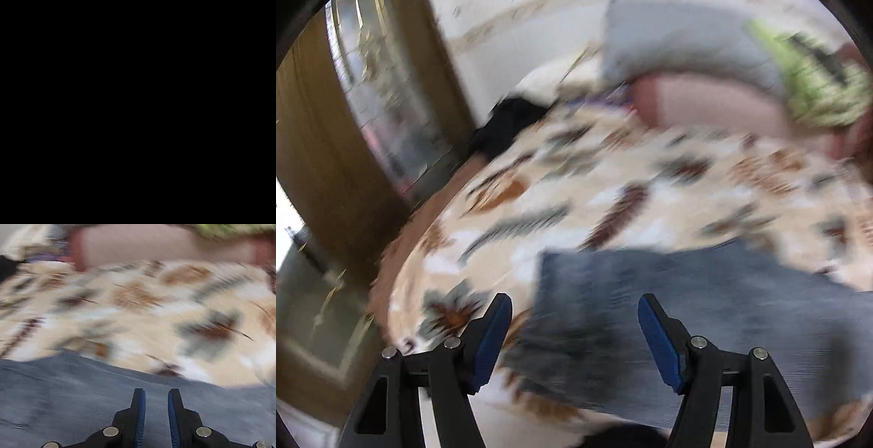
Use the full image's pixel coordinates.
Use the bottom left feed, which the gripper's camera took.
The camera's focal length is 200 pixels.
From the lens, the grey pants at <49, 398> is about 0.282 m away.
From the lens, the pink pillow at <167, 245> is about 0.632 m away.
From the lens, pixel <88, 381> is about 0.306 m away.
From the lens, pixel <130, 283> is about 0.564 m away.
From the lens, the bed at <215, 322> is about 0.386 m away.
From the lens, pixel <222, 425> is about 0.218 m away.
